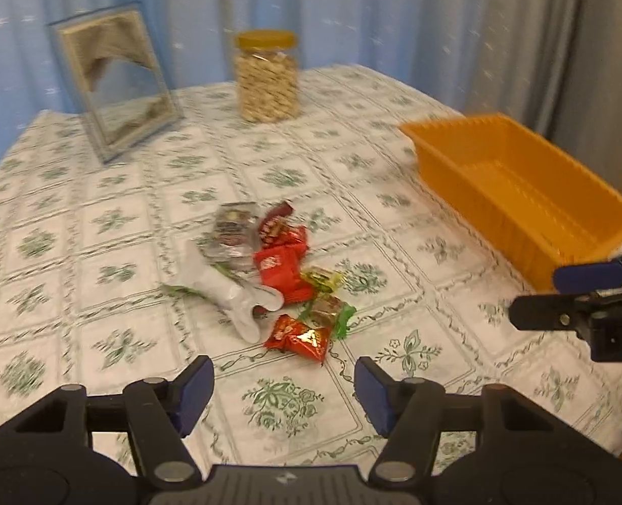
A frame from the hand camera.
Report the depth value at pixel (376, 396). In millimetres, please. Write numbers in words.
Answer: One hundred seven millimetres
How far does the camera sit from pixel (14, 382)? In millimetres, please. Write numbers in words.
Answer: Two hundred twenty-four millimetres
From the camera, how far is pixel (350, 159)? In millimetres, please. Write numbers in words.
Answer: Four hundred seventy-nine millimetres
What depth does the camera see pixel (531, 365) at? In millimetres, please. Write numbers in words.
Answer: Two hundred sixty-two millimetres
Can you measure pixel (18, 201) to pixel (185, 199)? In millimetres, please. Write numbers in words.
Answer: Two hundred fifty-nine millimetres
